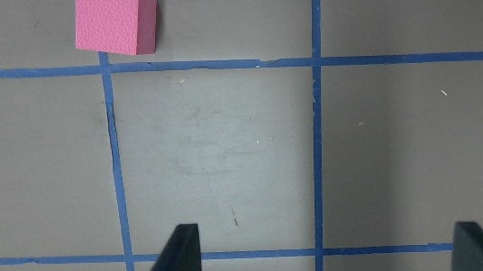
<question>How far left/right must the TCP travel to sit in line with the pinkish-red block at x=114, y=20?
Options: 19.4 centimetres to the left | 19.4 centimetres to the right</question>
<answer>19.4 centimetres to the left</answer>
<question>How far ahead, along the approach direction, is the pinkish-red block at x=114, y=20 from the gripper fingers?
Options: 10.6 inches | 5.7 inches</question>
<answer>10.6 inches</answer>
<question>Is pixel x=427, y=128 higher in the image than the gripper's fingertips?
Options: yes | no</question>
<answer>yes</answer>
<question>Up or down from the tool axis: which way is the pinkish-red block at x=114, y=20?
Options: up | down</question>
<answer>up</answer>
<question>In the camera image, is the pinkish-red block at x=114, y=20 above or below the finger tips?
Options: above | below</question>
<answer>above</answer>
